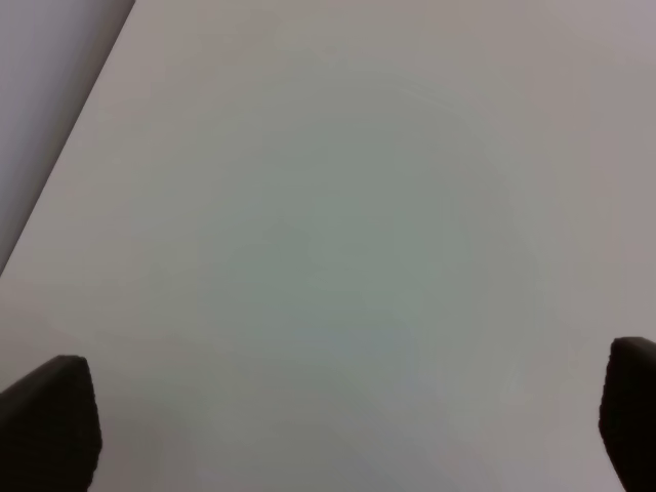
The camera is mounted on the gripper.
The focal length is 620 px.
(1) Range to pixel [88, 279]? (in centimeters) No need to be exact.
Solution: The depth is 40cm.
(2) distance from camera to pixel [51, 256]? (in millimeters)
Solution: That's 407mm.
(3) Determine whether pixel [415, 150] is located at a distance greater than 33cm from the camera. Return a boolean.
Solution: True
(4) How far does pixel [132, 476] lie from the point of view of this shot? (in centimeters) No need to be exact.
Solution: The depth is 34cm.
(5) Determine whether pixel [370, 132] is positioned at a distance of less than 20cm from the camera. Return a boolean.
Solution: False
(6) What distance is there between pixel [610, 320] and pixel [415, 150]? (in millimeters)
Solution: Estimated: 170mm.
